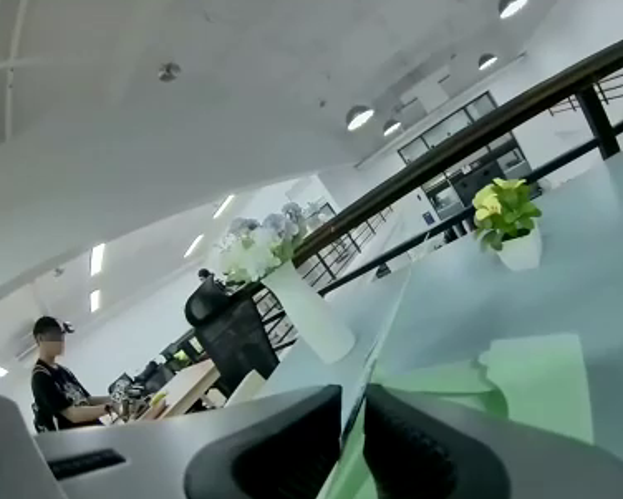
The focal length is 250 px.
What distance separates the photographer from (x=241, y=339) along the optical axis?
3.963 ft

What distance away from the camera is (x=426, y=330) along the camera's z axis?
0.392 metres

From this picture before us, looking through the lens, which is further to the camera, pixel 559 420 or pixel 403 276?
pixel 403 276

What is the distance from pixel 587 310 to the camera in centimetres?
18.2

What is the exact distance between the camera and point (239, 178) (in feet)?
11.978

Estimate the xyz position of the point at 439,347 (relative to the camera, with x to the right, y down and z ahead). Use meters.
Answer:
(0.193, 0.150, 0.332)

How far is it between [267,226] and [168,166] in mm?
2852

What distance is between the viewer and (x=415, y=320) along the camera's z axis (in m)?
0.448

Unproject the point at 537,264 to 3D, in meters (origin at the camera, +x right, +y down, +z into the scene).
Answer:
(0.370, 0.020, 0.312)

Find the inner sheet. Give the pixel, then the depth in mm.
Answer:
(539,383), 143 mm

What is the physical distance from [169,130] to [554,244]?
11.090 ft

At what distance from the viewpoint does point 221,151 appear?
3.297 metres

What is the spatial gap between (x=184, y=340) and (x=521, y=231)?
2.335 meters

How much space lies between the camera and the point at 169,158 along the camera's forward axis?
2.708m

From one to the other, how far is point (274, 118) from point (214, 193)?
5.434 feet

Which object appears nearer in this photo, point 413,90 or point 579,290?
point 579,290

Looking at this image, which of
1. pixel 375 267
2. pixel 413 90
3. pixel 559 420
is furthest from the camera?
pixel 413 90

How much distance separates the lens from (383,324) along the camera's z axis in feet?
1.706
